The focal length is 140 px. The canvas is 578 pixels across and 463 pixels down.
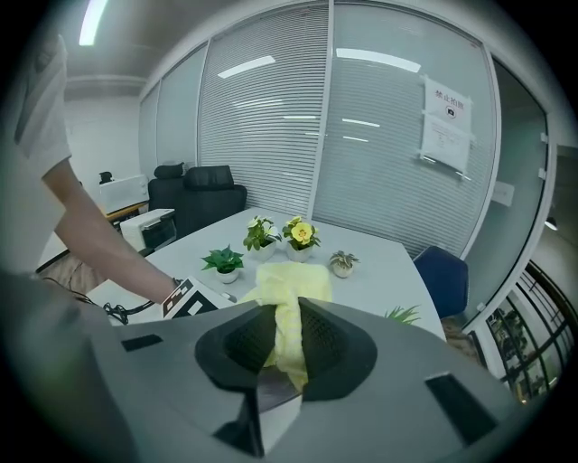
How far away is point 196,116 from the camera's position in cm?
87.2

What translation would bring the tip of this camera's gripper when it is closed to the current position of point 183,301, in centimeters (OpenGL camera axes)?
(-10.4, -2.5, -1.0)

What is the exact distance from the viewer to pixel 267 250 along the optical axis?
43.3 centimetres

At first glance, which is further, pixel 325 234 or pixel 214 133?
pixel 214 133

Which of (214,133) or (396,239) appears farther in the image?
(214,133)

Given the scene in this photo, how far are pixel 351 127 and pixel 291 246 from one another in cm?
70.7

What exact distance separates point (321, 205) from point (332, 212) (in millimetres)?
80

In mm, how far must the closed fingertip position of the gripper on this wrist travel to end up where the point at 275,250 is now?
409

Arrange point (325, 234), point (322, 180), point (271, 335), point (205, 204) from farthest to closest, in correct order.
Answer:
point (205, 204) → point (322, 180) → point (325, 234) → point (271, 335)

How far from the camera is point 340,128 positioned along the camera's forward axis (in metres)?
0.615

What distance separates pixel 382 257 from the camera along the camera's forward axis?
21.08 inches

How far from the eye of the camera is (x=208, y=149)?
0.987m

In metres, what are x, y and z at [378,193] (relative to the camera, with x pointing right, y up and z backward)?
(0.514, 0.199, -0.666)

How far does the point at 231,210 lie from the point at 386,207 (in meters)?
0.982

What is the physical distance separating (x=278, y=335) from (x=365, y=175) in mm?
814

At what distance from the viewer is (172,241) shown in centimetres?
87.0

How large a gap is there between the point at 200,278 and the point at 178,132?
1652 millimetres

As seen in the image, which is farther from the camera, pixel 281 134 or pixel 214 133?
pixel 214 133

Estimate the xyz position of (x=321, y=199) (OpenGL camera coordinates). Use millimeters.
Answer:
(208, 185, -809)

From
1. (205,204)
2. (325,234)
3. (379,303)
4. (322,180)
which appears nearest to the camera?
(379,303)

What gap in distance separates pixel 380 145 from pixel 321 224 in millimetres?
554

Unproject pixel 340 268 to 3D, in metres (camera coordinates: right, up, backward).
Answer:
(0.165, -0.120, -0.399)

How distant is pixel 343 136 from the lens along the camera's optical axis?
62.5 cm

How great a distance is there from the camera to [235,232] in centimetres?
61.2

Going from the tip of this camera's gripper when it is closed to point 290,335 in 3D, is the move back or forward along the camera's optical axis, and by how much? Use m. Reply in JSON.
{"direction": "back", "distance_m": 0.019}

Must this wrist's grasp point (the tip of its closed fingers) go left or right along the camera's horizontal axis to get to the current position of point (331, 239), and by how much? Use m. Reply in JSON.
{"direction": "right", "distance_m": 0.226}

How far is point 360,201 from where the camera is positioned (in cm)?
72.1
